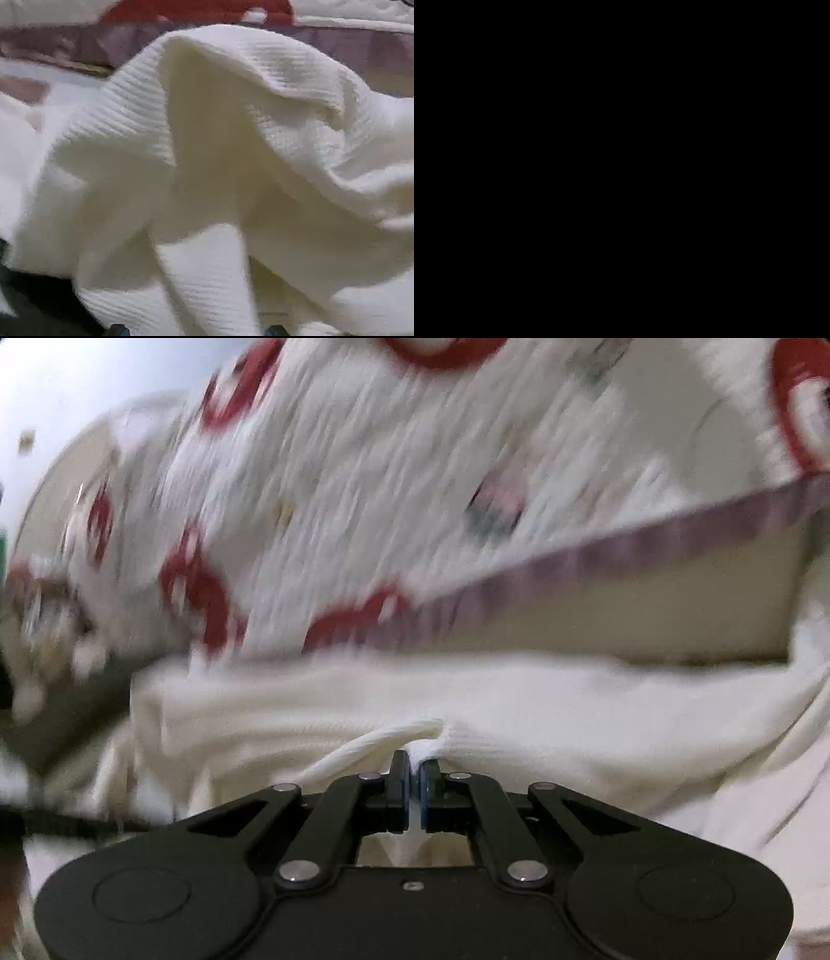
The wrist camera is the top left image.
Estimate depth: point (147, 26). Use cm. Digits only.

46.0

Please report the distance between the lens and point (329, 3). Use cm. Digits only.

44.7

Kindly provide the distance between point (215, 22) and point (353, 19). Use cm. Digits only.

14.3

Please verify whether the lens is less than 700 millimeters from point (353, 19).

yes

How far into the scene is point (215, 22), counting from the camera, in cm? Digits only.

45.9

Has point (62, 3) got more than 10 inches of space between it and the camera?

yes

